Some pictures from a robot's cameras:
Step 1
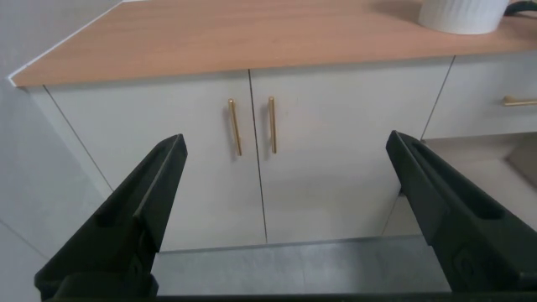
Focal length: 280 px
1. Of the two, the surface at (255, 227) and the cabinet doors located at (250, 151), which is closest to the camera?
the cabinet doors located at (250, 151)
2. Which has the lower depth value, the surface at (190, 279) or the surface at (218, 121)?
the surface at (218, 121)
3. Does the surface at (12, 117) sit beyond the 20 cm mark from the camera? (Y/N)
Y
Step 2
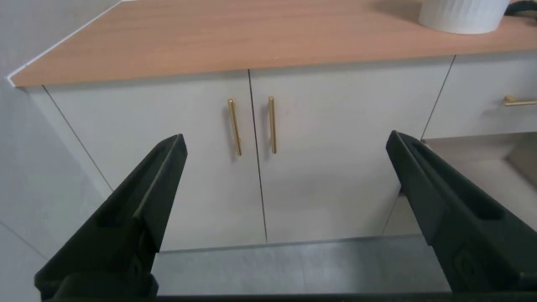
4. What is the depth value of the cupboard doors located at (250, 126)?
60.5 cm
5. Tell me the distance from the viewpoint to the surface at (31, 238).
52.4 cm
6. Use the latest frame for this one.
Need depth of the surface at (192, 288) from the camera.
95.1 cm
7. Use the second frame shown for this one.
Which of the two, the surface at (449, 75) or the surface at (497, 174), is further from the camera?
the surface at (497, 174)
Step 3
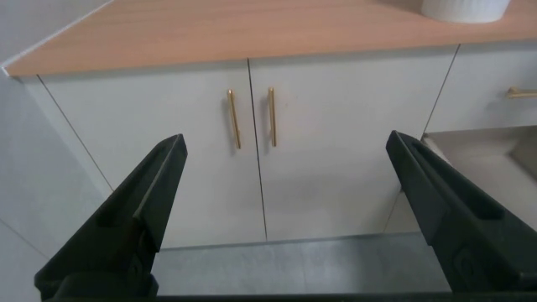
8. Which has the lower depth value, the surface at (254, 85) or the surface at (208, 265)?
the surface at (254, 85)
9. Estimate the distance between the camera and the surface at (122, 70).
50.0 cm
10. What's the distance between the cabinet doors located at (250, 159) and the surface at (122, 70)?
33.0 cm
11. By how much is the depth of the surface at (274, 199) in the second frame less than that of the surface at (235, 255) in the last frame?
23.3 cm
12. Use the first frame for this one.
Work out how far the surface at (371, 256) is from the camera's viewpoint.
102.2 cm
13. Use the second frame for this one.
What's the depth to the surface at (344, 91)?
56.5 cm
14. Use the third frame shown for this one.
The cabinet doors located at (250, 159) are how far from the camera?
67.7 cm
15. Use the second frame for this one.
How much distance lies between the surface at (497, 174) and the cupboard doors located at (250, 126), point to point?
73.2 cm
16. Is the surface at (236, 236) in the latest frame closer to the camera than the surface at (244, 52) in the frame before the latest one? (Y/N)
N
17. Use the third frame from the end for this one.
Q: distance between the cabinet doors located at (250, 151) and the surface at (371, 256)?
68.1 cm
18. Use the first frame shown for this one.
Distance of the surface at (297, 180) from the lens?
74.2 cm
